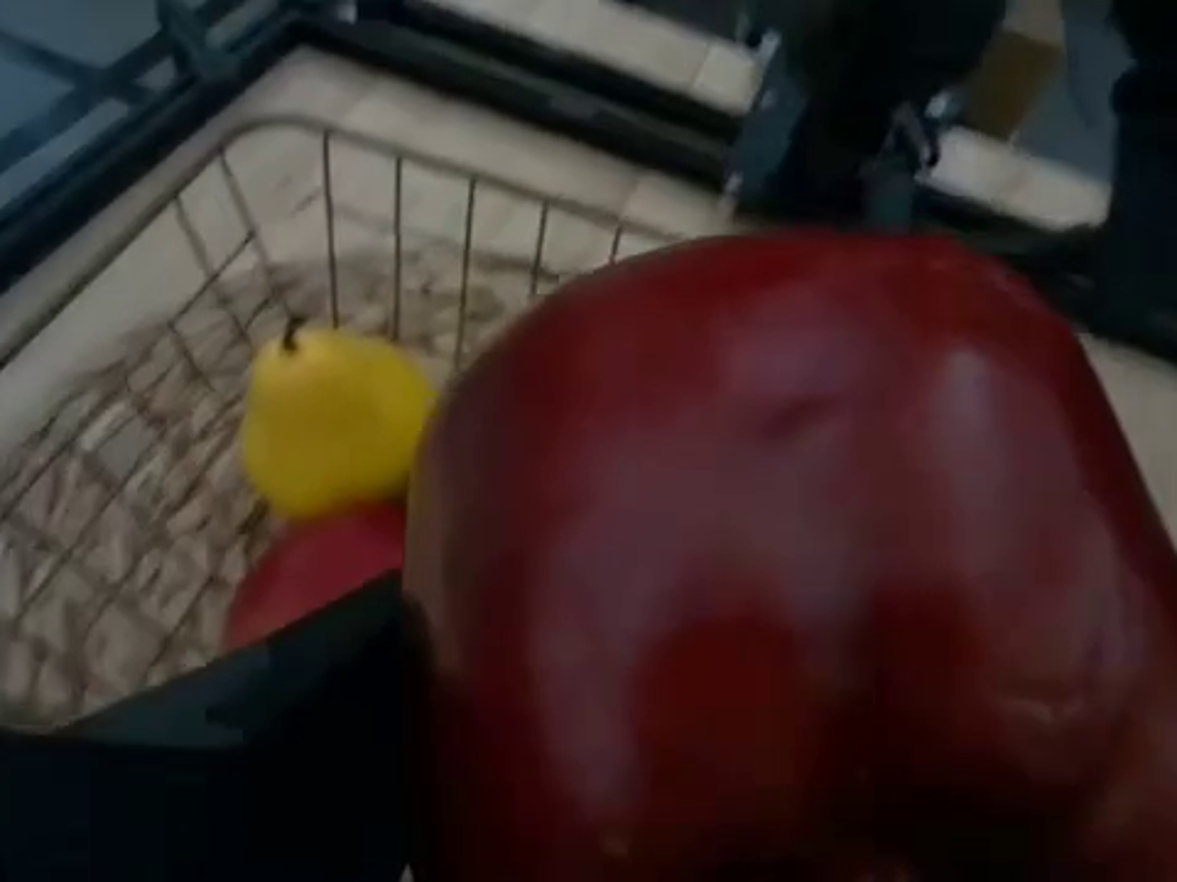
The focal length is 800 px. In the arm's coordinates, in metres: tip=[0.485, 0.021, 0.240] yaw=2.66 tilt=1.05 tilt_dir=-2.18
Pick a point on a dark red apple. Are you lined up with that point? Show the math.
Dark red apple: pixel (805, 591)
Going straight down, the gripper lands at: (755, 586)
Error right in the image ≈ -0.010 m, after correcting for the viewing angle (in raw pixels, the point is right of the landing spot)
Error up in the image ≈ -0.026 m
Image right, in the arm's axes = (cos(yaw), sin(yaw)) = (cos(2.66), sin(2.66)) = (-0.886, 0.463)
Image up, in the arm's axes = (-sin(yaw), cos(yaw)) = (-0.463, -0.886)
Move = error right × image right + error up × image up = -0.010 × (-0.886, 0.463) + (-0.026) × (-0.463, -0.886) = (0.021, 0.018) m
New position = tip + move = (0.485, 0.021) + (0.021, 0.018) = (0.506, 0.039) m
Distance to move = √(0.021² + 0.018²) = 0.028 m
Lined up (within 0.02 m)? 0.028 ≥ 0.02, so no
